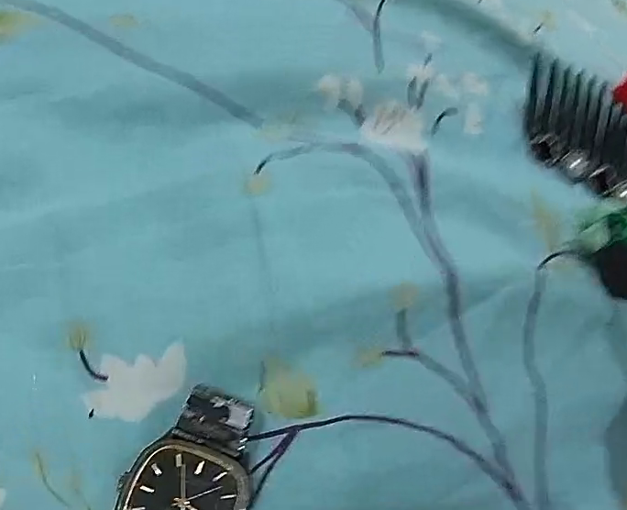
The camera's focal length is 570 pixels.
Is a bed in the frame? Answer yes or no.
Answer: yes
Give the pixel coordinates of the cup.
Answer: I can't see the cup here.
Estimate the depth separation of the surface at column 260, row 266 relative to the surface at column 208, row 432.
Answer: 3.1 centimetres
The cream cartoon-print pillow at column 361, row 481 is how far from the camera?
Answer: No cream cartoon-print pillow in view, so I can't say.
